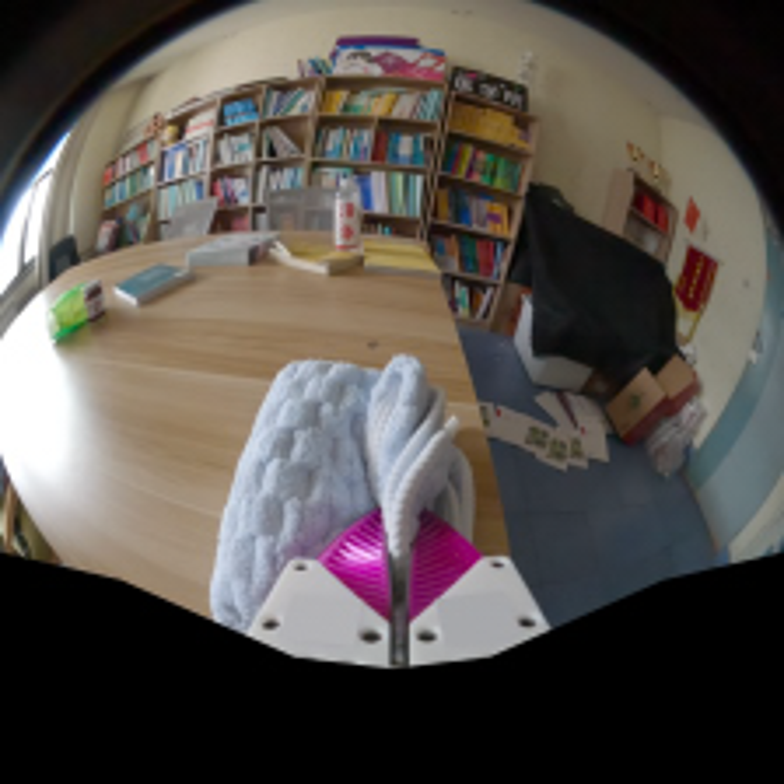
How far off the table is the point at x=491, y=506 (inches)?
Its height is 0.0 inches.

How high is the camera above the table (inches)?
The camera is at 8.7 inches.

